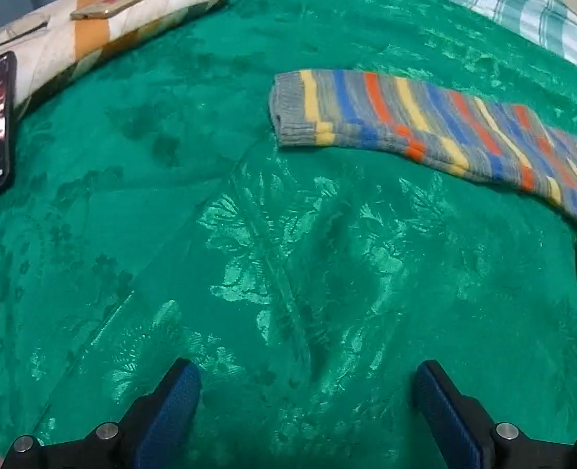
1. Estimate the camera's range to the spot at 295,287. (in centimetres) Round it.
approximately 13 cm
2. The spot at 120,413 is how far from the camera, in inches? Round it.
approximately 4 in
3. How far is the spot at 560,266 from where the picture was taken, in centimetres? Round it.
approximately 15 cm
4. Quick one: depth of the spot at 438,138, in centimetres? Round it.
approximately 19 cm
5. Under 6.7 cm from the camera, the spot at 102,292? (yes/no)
no
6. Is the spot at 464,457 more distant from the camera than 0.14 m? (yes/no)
no
